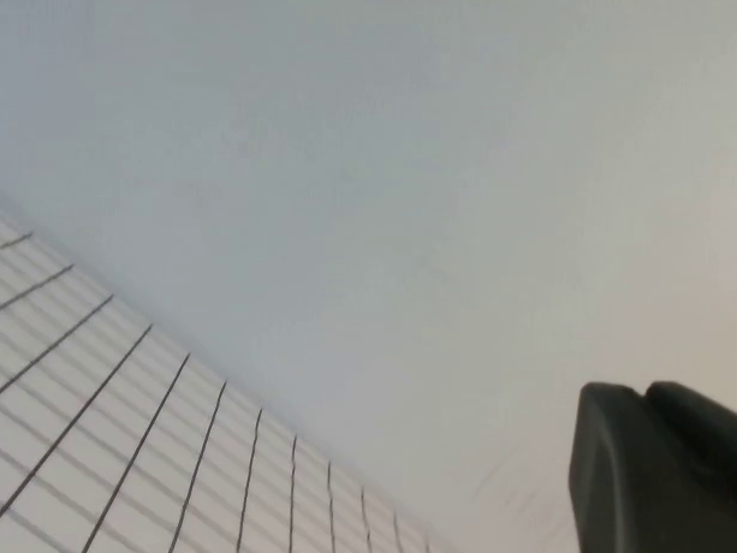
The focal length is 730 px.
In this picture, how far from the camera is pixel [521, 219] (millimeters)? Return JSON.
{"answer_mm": 660}
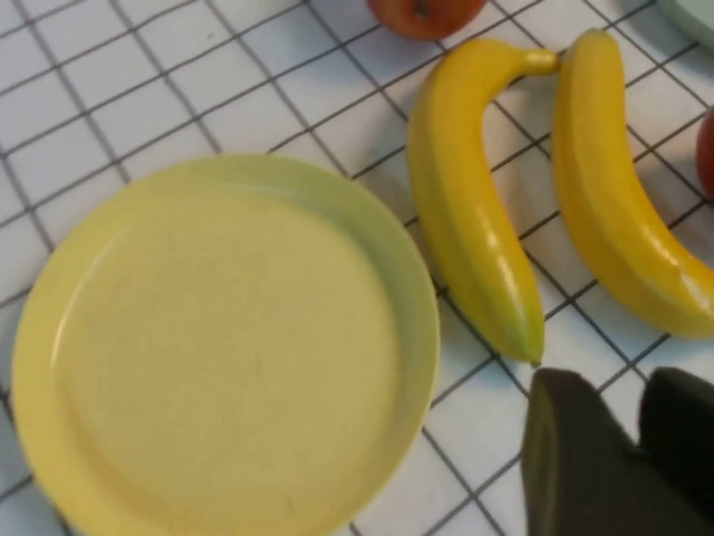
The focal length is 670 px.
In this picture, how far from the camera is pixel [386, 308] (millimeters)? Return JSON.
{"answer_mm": 322}
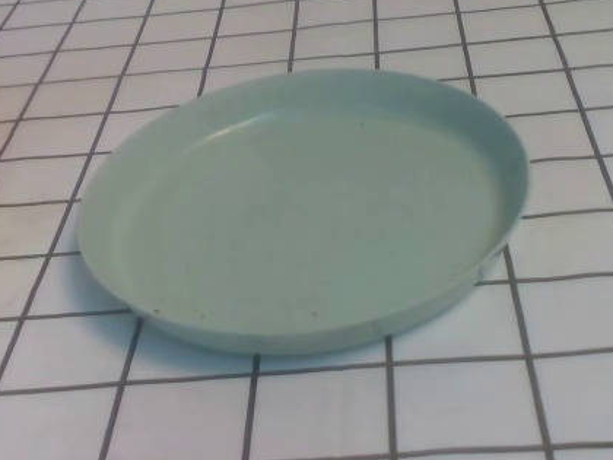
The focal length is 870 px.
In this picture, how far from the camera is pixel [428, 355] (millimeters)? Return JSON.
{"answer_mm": 308}
